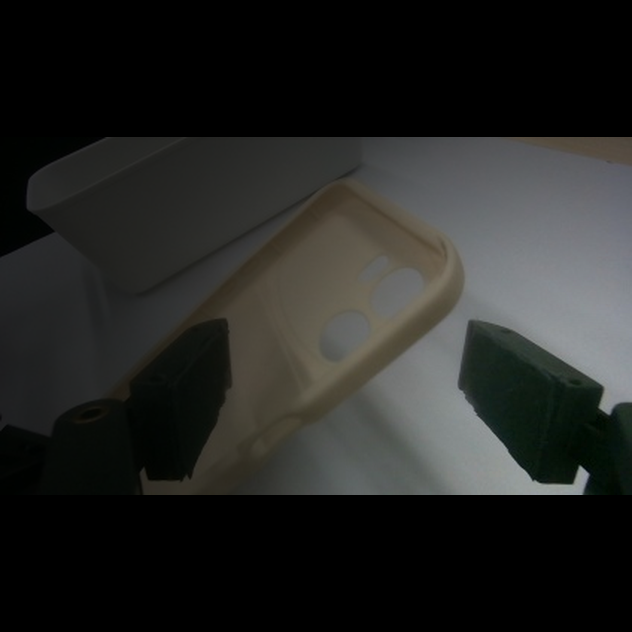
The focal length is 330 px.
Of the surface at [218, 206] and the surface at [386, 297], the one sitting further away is the surface at [218, 206].
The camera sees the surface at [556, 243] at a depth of 0.212 m.
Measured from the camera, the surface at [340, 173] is 0.316 m away.
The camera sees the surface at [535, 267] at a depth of 0.204 m.
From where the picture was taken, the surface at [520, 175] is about 0.265 m away.
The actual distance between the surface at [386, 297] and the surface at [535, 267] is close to 0.095 m.
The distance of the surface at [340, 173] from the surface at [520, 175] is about 0.155 m.
